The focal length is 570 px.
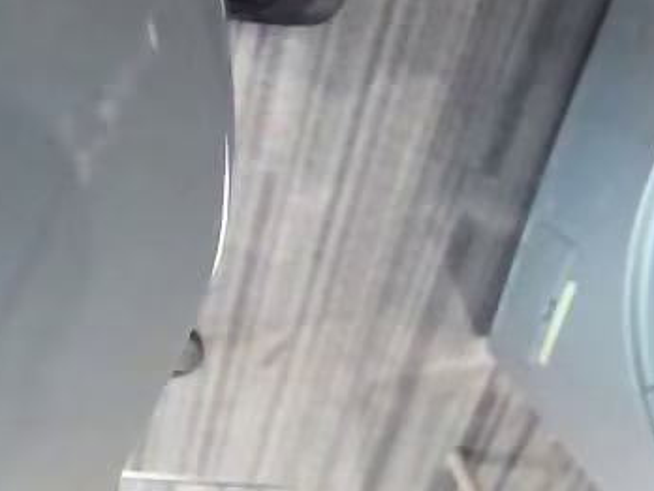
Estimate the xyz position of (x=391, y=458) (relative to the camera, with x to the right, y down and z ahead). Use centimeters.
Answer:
(10.1, 33.7, 86.5)

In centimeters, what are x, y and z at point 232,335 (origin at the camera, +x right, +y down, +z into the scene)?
(-12.0, 11.8, 75.2)

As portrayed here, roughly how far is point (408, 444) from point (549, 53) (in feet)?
1.95

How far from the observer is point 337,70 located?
660 mm

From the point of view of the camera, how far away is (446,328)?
0.80 meters

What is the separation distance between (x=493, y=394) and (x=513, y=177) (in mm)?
349

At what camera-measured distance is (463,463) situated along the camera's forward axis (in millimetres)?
879

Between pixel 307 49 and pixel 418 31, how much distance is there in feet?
0.41

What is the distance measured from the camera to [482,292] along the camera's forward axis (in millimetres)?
782

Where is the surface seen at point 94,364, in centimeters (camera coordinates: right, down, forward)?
(-5.1, 2.7, 13.5)

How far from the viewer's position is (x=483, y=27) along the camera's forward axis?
2.163ft

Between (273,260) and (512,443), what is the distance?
1.697 feet

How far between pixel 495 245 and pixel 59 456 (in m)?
0.69

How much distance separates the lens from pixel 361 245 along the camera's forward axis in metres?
0.73

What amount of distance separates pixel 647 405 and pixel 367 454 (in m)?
0.50

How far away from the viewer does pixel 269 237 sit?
2.343ft

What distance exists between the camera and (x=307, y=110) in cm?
67.2

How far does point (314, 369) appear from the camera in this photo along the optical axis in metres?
0.79
